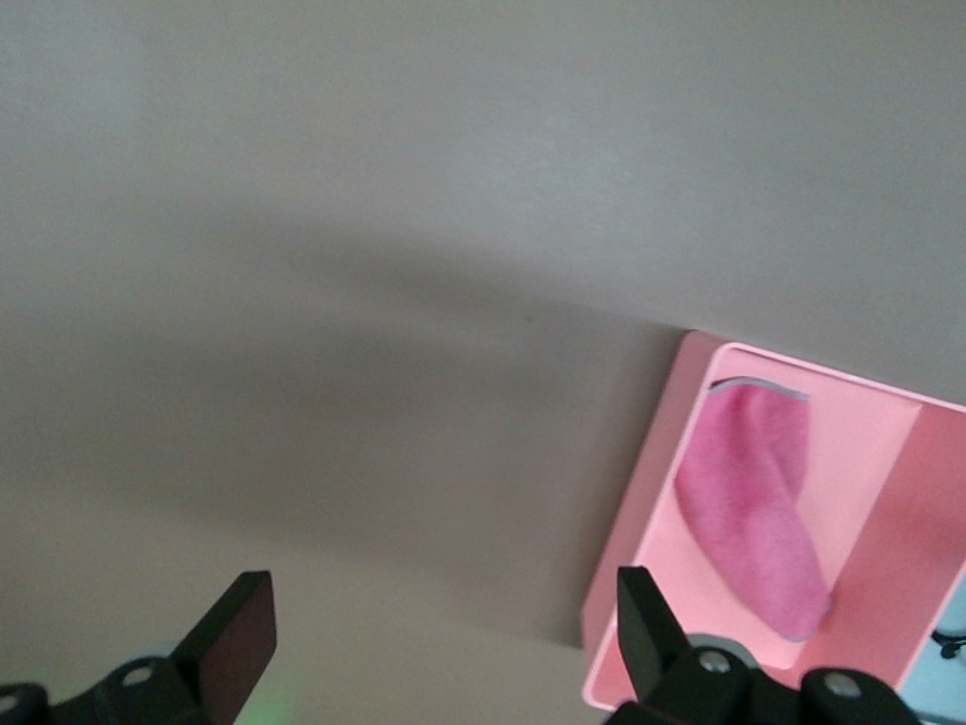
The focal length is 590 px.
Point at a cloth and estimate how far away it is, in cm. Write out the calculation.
Pixel: (755, 506)
Edge pixels: (734, 380), (758, 616)
Size in pixels = √((758 − 734)² + (616 − 380)²) = 237 px
True size ≈ 22.2 cm
Distance = focal length × true size ÷ size in pixels = 590 × 22.2 ÷ 237 = 55.3 cm
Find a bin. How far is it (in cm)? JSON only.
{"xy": [643, 546], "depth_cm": 44.6}
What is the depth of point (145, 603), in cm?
58.9
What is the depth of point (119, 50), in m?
0.465
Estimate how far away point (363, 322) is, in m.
0.512
